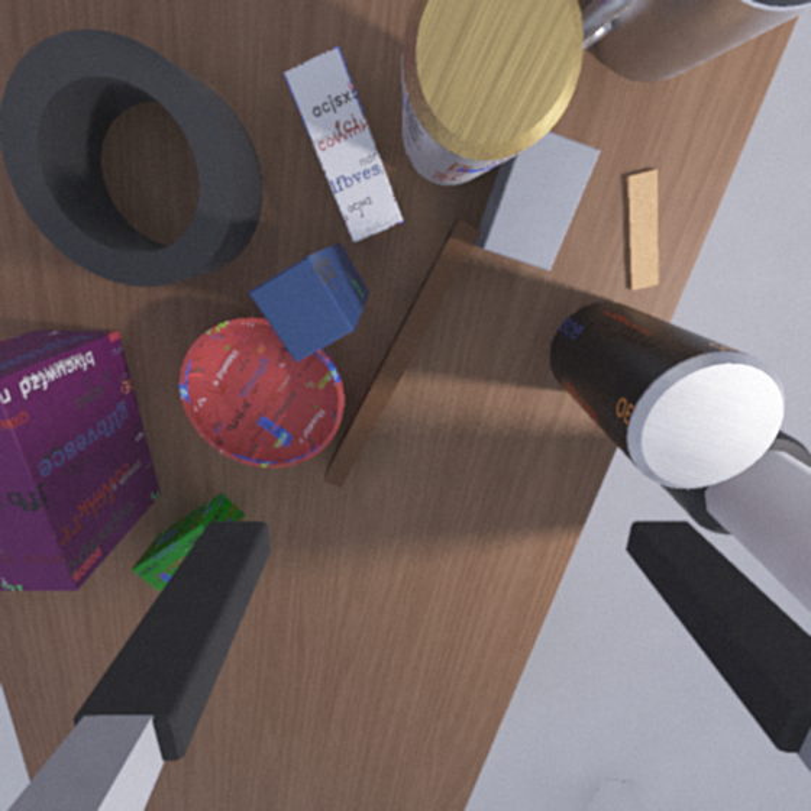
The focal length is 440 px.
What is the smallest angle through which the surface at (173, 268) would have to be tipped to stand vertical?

Approx. 90 degrees

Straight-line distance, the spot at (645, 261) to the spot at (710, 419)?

Approx. 13.2 cm

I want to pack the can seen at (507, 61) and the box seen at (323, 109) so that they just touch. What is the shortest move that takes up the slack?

Approx. 1.5 cm

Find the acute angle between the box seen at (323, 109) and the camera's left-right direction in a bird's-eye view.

Approx. 68 degrees

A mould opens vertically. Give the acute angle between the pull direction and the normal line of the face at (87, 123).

Approx. 90 degrees

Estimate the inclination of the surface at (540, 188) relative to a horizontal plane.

Approx. 0 degrees

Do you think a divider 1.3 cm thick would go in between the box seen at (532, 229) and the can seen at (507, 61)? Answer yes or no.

No

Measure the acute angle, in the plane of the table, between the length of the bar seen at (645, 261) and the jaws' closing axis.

Approx. 76 degrees

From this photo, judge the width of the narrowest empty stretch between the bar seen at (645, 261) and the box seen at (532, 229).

Approx. 3.4 cm

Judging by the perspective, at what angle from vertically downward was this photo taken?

Approx. 24 degrees

